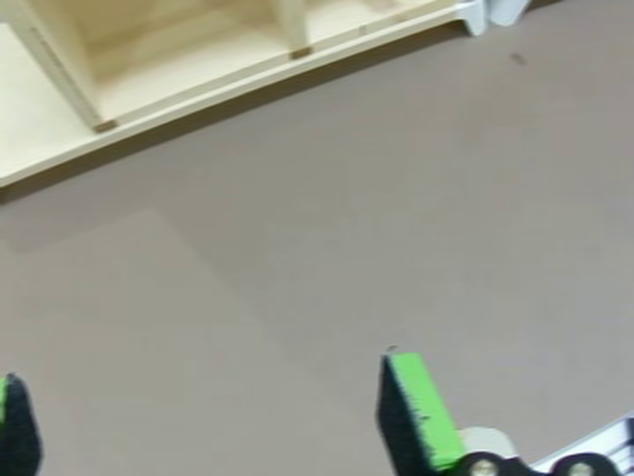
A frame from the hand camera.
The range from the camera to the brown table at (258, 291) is 55.9 cm.
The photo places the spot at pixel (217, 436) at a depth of 52.1 cm.
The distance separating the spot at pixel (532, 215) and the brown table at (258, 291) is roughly 25.9 cm.
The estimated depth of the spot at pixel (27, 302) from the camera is 56.7 cm.
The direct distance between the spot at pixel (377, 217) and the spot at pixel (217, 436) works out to 23.7 cm.
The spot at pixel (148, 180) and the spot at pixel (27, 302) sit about 16.8 cm from each other.
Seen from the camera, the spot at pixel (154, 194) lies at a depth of 59.4 cm.
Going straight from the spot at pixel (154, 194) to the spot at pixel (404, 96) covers 26.1 cm.
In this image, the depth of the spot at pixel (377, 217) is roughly 57.5 cm.
